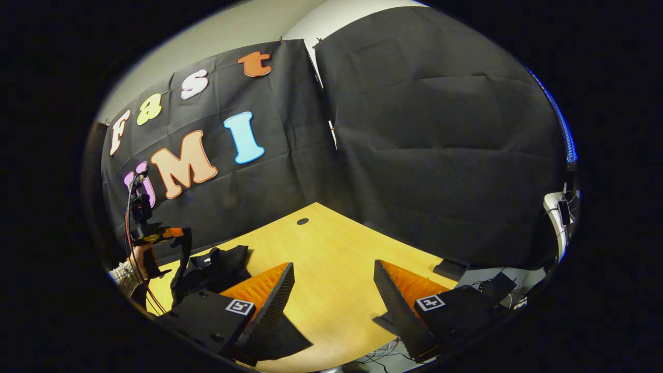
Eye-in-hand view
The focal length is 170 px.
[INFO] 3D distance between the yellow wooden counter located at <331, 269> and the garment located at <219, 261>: 15.9 in
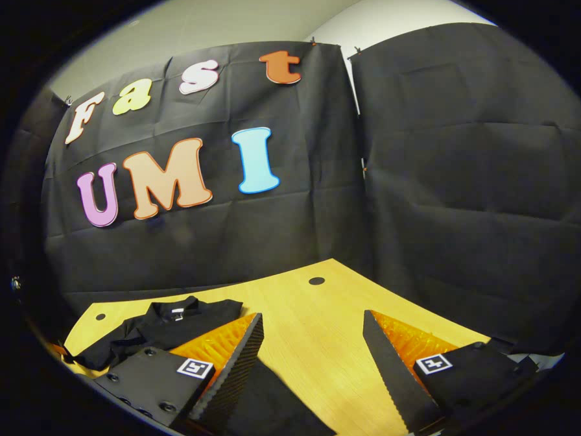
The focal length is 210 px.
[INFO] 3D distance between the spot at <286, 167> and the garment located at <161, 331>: 29.7 in
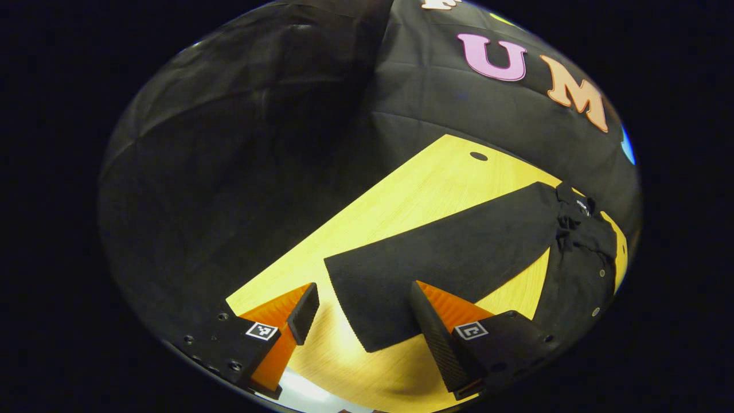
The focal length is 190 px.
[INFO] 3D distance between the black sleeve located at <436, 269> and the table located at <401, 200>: 4.8 in
